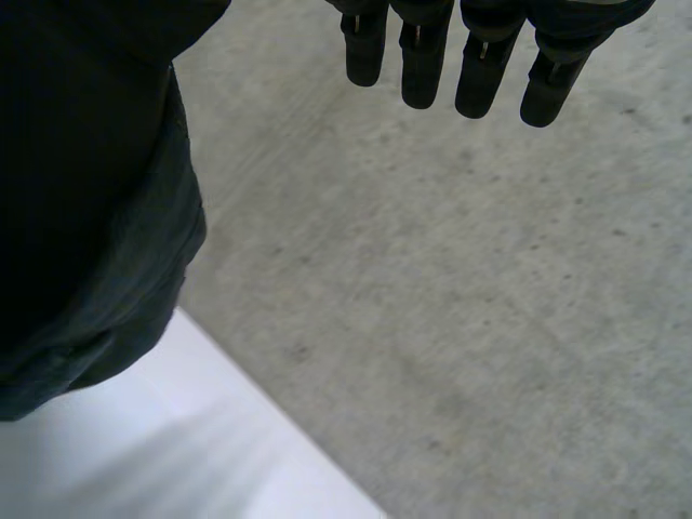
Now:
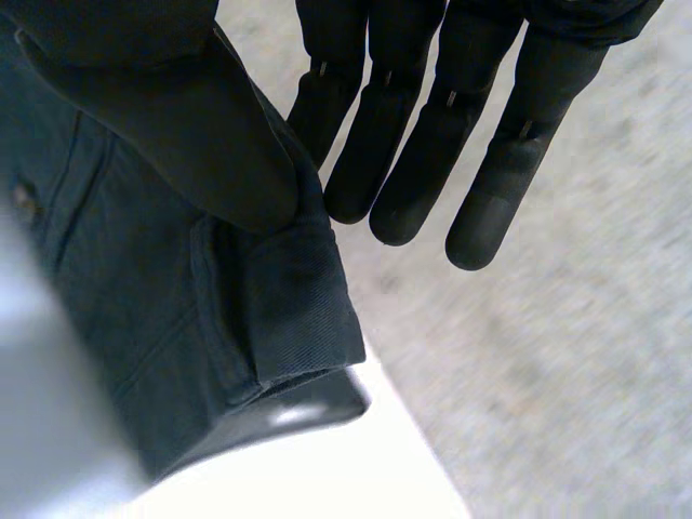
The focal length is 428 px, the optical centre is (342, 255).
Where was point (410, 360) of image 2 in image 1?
[341, 424]
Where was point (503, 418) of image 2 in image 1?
[444, 456]
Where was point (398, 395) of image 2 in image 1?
[339, 463]
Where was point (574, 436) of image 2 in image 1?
[512, 451]
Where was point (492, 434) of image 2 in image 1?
[439, 474]
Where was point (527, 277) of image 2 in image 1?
[425, 311]
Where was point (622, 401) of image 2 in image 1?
[542, 404]
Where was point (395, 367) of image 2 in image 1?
[327, 436]
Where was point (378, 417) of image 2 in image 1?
[318, 499]
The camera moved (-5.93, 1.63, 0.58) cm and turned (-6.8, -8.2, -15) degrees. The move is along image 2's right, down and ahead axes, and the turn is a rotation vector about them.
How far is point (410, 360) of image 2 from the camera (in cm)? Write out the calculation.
Match in image 1: (341, 424)
Lens distortion: small
Without the rotation = (341, 424) rotated by (6.8, 8.2, 15) degrees = (365, 371)
Parallax in x = 365 - 410 = -45 px
Pixels from centre = 365 - 342 = 23 px
Depth = (focal length * move right - pixels from centre * move ahead) / parallax = (428 * (-5.93) - 23 * 0.58) / (-45) = (-2538.04 - 13.34) / (-45) = -2551.38 / (-45) = 56.7 cm
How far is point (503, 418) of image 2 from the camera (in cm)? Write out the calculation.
Match in image 1: (444, 456)
Lens distortion: small
Without the rotation = (444, 456) rotated by (6.8, 8.2, 15) degrees = (454, 430)
Parallax in x = 454 - 503 = -49 px
Pixels from centre = 454 - 342 = 112 px
Depth = (focal length * move right - pixels from centre * move ahead) / parallax = (428 * (-5.93) - 112 * 0.58) / (-49) = (-2538.04 - 64.96) / (-49) = -2603 / (-49) = 53.1 cm
